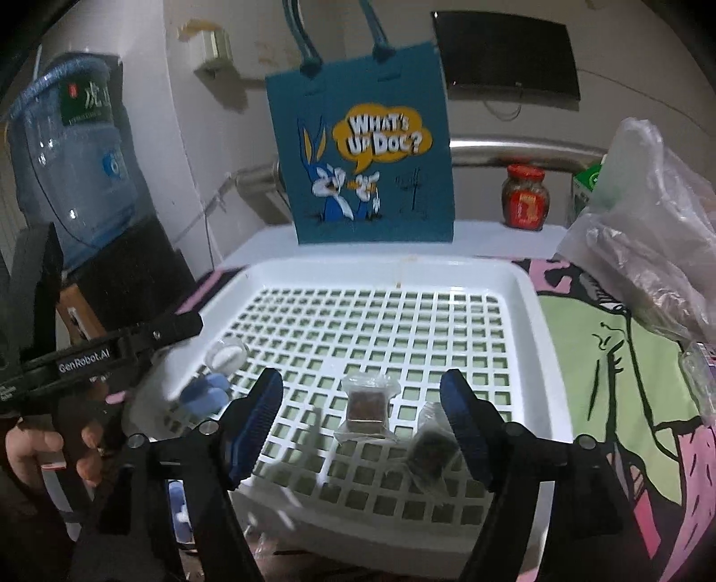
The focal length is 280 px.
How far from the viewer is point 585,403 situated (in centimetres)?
14.0

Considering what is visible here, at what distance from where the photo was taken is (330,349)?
225 mm

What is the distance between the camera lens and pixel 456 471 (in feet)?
0.41

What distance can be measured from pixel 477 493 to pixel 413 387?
0.09 m

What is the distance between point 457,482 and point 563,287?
0.24 m

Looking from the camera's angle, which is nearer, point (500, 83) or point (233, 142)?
point (233, 142)

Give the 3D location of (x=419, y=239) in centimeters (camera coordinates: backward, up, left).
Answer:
(-39.8, 9.1, -8.8)

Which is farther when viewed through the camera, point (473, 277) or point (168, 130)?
point (168, 130)

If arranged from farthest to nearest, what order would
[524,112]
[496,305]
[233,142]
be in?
1. [524,112]
2. [233,142]
3. [496,305]

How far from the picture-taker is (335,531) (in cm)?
10.0

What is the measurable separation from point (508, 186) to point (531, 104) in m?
1.24

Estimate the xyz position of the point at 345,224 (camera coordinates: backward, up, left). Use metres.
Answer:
(-0.426, 0.121, 0.023)

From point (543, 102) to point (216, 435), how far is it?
172.8 centimetres

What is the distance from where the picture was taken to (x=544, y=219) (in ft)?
1.19

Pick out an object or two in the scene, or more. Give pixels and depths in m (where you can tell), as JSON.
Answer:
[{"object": "clip", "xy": [206, 394], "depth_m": 0.177}, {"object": "water jug", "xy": [72, 179]}, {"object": "red-lidded jar", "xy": [524, 194], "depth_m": 0.348}, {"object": "container", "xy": [226, 354], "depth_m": 0.238}, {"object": "brown block", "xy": [366, 405], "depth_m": 0.157}, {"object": "crumpled clear plastic bag", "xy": [645, 232]}]

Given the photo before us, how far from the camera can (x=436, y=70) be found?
25.6cm

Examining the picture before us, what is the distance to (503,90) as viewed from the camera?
3.197ft

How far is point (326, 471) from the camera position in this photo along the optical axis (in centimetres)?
13.9
